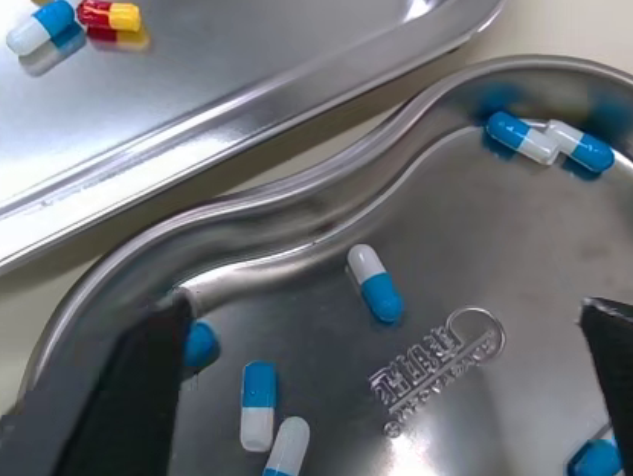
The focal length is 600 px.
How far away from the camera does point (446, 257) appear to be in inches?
6.22

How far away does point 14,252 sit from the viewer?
0.131m

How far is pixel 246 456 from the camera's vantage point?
0.445ft

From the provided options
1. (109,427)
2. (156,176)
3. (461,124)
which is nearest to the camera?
(109,427)

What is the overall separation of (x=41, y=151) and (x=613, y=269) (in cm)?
16.1

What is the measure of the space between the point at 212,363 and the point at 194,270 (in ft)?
0.077

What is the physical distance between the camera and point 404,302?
0.499 ft

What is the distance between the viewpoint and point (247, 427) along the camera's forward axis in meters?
0.135

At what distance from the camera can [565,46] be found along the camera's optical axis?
194 millimetres

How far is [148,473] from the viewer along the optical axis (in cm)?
7.9

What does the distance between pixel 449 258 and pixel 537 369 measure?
1.43 inches

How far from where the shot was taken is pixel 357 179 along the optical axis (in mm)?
147

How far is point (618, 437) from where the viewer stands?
3.57 inches

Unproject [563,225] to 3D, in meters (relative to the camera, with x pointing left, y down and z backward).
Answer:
(-0.069, -0.004, -0.162)

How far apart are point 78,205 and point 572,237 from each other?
4.98 inches

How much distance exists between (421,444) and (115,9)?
0.149 meters

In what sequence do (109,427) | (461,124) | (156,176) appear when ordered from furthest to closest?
1. (461,124)
2. (156,176)
3. (109,427)

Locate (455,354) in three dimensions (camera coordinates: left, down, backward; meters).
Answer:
(-0.035, 0.030, -0.148)

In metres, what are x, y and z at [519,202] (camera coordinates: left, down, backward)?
(-0.057, -0.010, -0.165)

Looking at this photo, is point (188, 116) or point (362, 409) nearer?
point (362, 409)

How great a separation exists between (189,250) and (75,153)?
2.18 inches

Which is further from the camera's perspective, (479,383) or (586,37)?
(586,37)

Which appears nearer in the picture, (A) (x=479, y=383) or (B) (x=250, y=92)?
(A) (x=479, y=383)
